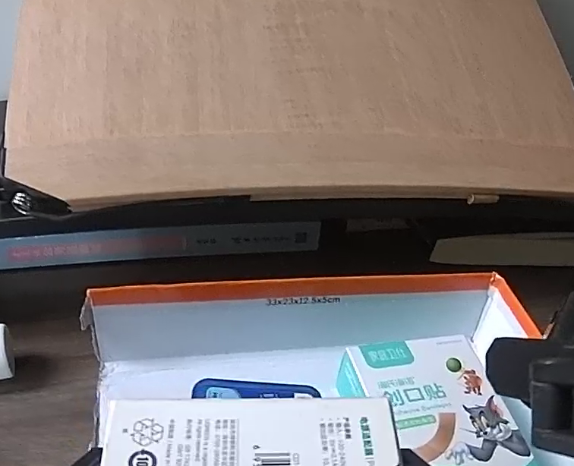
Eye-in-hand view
dist the spot at pixel (535,51) to the spot at pixel (263,234) (inches)? 9.7in
Find the distance between the spot at pixel (337,449) and the spot at pixel (356,127). Use inches. 8.8in
Not the pixel distance, the real one: how far is the spot at pixel (18,42) from the spot at pixel (160,328) (inches)? 7.6in
Guess how far the spot at pixel (160,328) is from the lens. Use inches. 10.9in
Note to self: check how much farther the spot at pixel (535,51) is from the camera than the spot at pixel (19,33). Use inches. 3.2in
Does the spot at pixel (263,234) appear deeper in the image than the spot at pixel (337,449)? Yes
